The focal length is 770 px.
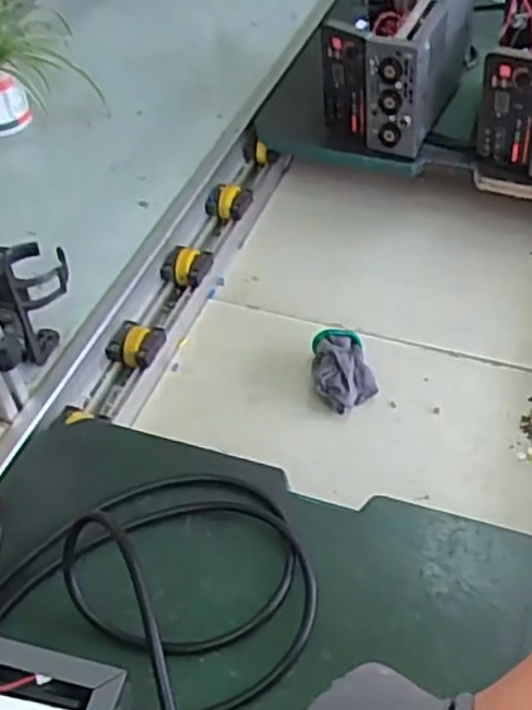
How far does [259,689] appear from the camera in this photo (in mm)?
579

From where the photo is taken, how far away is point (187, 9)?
140.8 cm

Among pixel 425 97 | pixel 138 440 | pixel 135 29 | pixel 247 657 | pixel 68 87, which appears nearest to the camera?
pixel 247 657

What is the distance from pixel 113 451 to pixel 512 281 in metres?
0.591

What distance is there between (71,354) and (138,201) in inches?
10.76

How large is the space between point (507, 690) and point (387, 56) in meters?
0.822

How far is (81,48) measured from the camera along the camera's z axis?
1.187 metres

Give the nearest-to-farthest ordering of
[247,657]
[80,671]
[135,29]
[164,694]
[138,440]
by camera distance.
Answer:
[80,671] → [164,694] → [247,657] → [138,440] → [135,29]

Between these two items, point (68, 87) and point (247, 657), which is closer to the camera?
point (247, 657)

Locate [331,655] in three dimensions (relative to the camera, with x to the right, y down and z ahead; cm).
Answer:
(5.3, 24.1, 59.7)

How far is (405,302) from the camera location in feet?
3.278

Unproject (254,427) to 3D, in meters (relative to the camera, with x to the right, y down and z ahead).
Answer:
(-0.012, 0.081, 0.847)

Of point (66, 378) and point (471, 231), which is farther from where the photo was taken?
point (471, 231)

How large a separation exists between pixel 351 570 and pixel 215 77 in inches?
35.21

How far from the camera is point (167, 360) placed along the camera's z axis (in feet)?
2.982

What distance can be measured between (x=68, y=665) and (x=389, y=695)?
0.192 meters

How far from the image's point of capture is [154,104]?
117.8cm

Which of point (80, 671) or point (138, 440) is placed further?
point (138, 440)

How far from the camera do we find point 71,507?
706 mm

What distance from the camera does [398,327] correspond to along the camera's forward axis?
3.177ft

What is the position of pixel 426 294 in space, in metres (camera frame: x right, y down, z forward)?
(0.211, -0.077, 1.004)

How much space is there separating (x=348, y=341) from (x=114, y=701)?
0.548 m

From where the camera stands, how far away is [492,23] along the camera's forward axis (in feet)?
4.262
